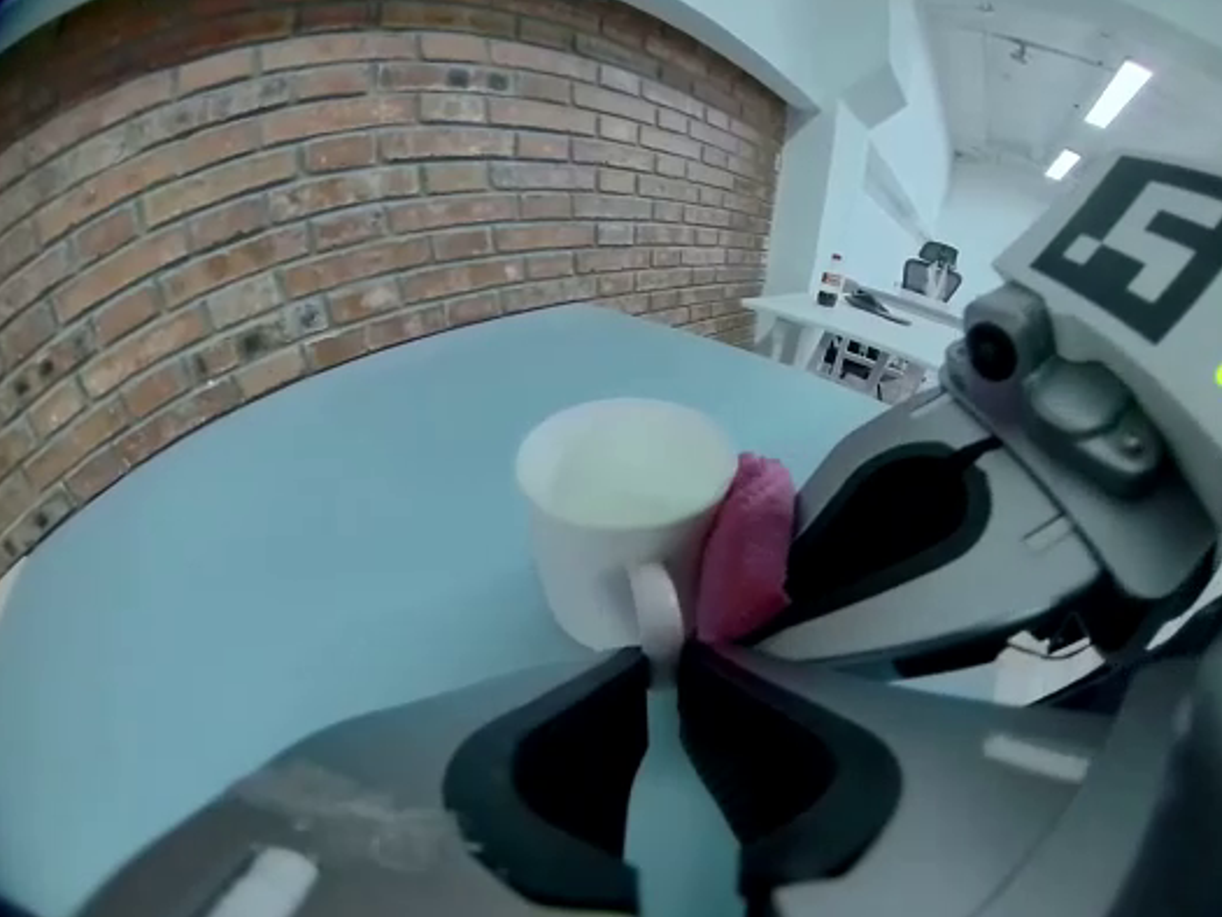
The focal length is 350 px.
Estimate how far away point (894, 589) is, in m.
0.079
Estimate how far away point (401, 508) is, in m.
0.222
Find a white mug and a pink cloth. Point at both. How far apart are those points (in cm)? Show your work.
White mug: pixel (601, 534), depth ≈ 11.1 cm
Pink cloth: pixel (741, 589), depth ≈ 10.4 cm
Offset in the image plane ≈ 4.7 cm
Depth offset = 11.1 - 10.4 = 0.7 cm
Total distance = √(offset in the image plane² + depth offset²) = √(4.7² + 0.7²) = 4.8 cm
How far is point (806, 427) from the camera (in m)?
0.338
